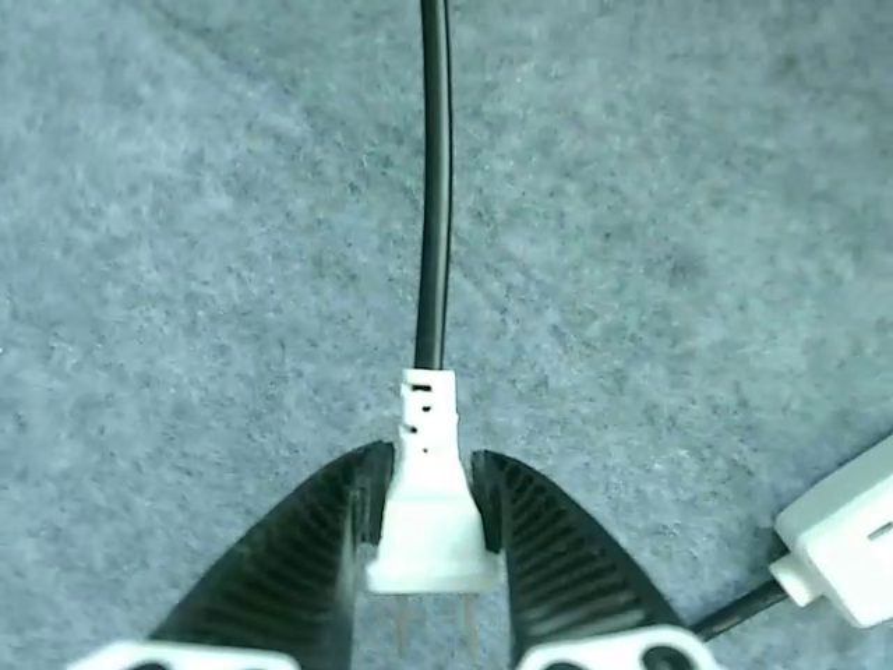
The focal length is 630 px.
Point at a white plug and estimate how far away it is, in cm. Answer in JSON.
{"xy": [433, 550], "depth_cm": 11.0}
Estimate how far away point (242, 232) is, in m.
0.171
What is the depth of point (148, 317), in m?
0.175
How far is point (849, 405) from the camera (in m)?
0.164
